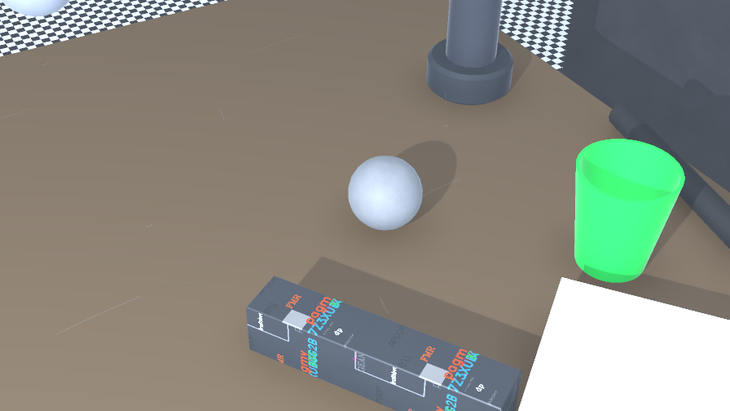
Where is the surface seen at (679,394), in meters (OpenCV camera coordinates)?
(0.207, 0.124, 0.645)

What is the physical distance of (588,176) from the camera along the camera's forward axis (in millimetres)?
784

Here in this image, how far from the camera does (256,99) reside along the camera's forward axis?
0.99m

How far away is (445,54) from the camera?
0.99 meters

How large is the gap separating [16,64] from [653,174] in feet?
2.16

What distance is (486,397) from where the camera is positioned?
0.63 meters

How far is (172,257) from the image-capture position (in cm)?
80.0

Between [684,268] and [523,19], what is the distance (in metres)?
1.72

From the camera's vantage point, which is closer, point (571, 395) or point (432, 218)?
point (571, 395)

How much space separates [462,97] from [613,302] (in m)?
0.33

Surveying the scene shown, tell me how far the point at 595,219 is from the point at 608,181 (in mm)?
63

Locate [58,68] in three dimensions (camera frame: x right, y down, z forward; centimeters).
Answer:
(-32.2, -14.4, 102.7)

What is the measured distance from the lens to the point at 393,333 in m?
0.68

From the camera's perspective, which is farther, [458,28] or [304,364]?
[458,28]

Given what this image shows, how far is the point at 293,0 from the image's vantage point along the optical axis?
1152 mm

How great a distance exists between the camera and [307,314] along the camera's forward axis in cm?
68.9

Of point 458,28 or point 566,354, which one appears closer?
point 566,354
